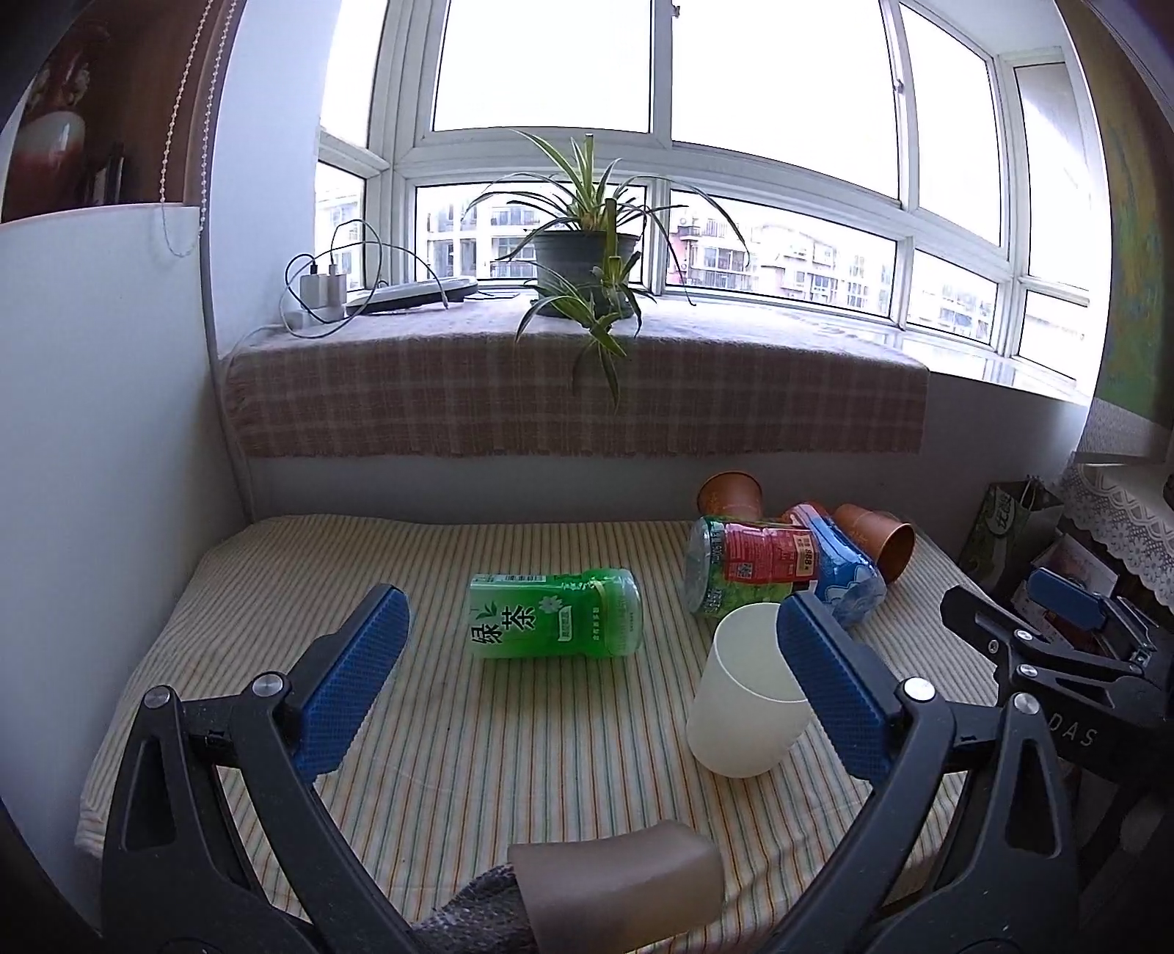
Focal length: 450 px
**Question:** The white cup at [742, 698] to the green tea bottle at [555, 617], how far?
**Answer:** 13.7cm

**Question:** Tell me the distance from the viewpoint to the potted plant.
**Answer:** 51.9cm

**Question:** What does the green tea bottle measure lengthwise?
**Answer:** 11.5cm

